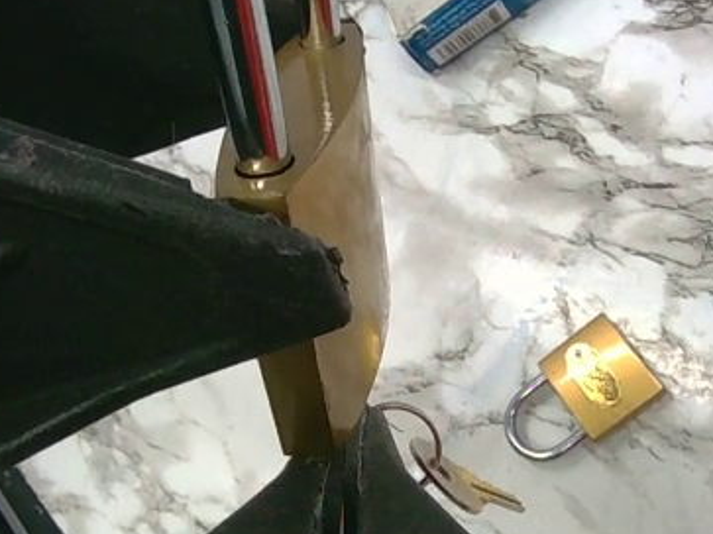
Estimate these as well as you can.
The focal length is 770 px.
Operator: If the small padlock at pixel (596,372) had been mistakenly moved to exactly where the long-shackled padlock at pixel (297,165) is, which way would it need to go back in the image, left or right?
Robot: right
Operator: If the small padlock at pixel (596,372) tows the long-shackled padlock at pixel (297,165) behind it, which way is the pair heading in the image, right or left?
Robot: right
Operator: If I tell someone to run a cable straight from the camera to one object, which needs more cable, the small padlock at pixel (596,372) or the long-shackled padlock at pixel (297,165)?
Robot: the small padlock
